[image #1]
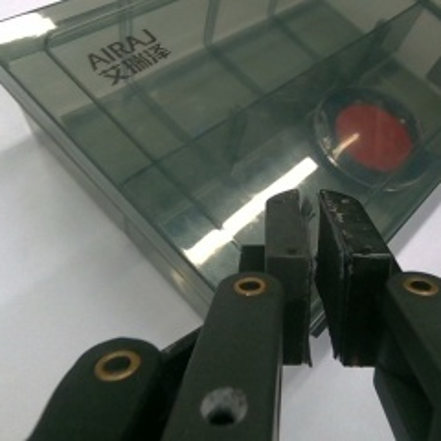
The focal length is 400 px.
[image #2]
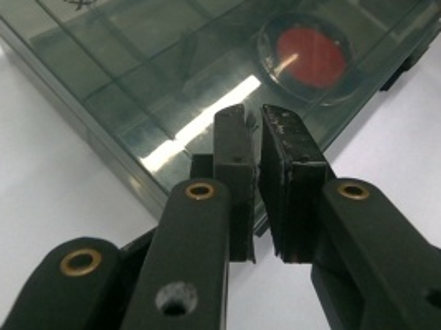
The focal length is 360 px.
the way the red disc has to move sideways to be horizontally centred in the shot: left.
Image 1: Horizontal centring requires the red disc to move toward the left.
